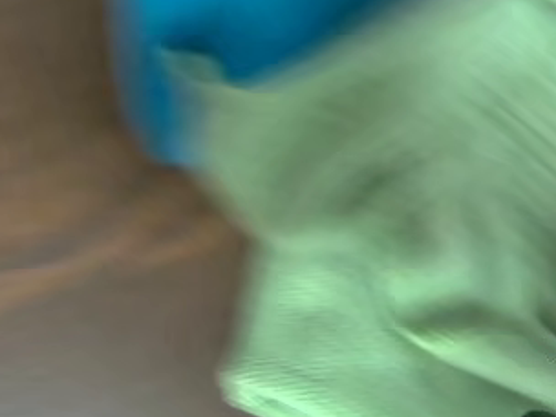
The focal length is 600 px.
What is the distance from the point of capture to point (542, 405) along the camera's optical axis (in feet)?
0.695

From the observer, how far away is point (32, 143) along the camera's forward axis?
0.711ft

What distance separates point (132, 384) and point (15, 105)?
11.4cm

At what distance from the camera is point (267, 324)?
0.687ft

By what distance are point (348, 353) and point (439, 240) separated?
52 millimetres

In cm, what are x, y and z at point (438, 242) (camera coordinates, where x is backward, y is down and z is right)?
(-21.9, 1.2, 5.6)

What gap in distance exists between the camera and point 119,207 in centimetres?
22.0

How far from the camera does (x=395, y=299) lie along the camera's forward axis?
0.723 ft

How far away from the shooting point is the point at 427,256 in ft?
0.717

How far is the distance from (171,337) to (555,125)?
0.159m

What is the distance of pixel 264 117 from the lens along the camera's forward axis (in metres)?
0.190

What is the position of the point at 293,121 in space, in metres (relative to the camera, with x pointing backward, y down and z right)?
(-0.194, -0.028, 0.004)

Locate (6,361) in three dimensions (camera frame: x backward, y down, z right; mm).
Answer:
(-204, 56, -99)

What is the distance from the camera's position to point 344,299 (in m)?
0.217

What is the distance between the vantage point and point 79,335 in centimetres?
21.1

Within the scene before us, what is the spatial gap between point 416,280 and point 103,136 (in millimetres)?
128

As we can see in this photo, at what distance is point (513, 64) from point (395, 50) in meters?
0.046

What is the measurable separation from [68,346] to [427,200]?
0.140 metres
